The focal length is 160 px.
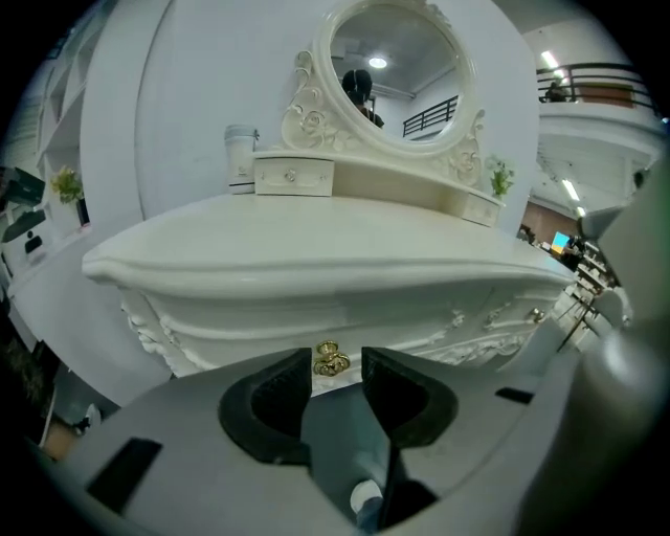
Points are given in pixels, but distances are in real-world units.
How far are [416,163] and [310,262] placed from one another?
51.4cm

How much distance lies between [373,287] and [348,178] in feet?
1.237

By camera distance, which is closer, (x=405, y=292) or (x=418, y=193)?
(x=405, y=292)

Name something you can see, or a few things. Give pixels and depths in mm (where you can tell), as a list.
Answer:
- white cup (242, 158): 309 mm
- small brass knob (330, 361)

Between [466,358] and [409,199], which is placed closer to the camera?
[466,358]

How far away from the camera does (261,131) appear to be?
322 mm

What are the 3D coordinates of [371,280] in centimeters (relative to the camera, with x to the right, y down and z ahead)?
(1.7, 0.6, 7.8)

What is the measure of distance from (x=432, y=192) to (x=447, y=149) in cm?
16.2

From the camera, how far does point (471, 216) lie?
0.374 m

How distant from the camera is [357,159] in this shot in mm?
290

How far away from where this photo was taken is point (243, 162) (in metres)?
0.314

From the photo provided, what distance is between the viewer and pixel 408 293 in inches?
4.11

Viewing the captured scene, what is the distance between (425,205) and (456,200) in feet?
0.326

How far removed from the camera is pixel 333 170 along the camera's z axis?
305 mm

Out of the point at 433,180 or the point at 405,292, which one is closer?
the point at 405,292

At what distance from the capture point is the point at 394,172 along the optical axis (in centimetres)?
32.0

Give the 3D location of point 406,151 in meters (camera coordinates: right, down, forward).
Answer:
(0.201, -0.342, 0.373)

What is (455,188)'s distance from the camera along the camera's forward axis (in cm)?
33.6
